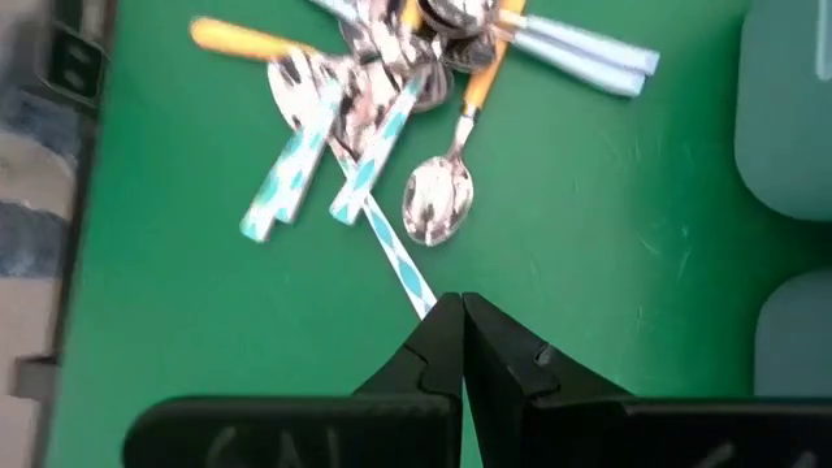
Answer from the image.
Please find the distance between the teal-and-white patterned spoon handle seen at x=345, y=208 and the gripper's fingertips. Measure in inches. 6.7 in.
